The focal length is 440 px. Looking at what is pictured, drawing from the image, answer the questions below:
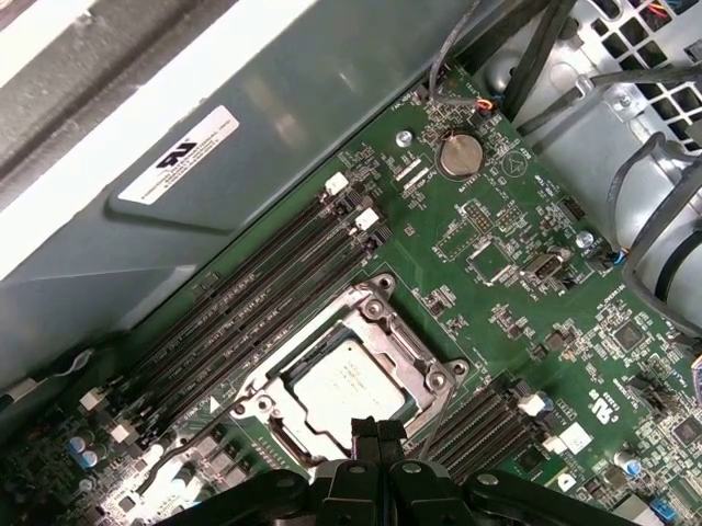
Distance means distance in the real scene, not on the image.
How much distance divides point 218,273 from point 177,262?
33 millimetres

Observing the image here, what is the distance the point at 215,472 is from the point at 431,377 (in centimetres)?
11.6

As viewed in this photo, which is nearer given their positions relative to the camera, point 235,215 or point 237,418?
point 235,215

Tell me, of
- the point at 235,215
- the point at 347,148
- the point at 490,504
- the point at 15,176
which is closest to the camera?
the point at 15,176

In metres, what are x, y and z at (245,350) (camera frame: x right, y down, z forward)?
(-0.051, 0.039, 0.209)

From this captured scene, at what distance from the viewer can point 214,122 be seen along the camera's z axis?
0.312ft

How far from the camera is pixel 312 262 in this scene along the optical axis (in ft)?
0.679

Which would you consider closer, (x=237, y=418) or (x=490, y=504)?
(x=490, y=504)

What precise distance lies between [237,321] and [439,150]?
0.413 feet

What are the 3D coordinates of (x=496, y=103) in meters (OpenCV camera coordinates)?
(0.064, -0.073, 0.190)

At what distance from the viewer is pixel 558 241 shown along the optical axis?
0.692ft

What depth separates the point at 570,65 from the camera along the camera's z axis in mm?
223

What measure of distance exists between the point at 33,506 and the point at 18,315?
0.155 metres

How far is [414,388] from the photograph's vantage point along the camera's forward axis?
0.205 metres

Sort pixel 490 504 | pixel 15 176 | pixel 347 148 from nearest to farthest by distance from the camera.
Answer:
pixel 15 176 → pixel 490 504 → pixel 347 148

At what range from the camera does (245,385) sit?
0.211 m

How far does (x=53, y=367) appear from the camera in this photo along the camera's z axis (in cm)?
18.1

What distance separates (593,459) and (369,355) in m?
0.127

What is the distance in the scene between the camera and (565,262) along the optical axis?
21.1cm

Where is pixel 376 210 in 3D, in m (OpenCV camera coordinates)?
(0.012, -0.027, 0.203)

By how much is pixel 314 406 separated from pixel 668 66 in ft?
0.732

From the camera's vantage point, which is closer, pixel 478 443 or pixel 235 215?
pixel 235 215

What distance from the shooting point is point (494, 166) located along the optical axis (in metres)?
0.209
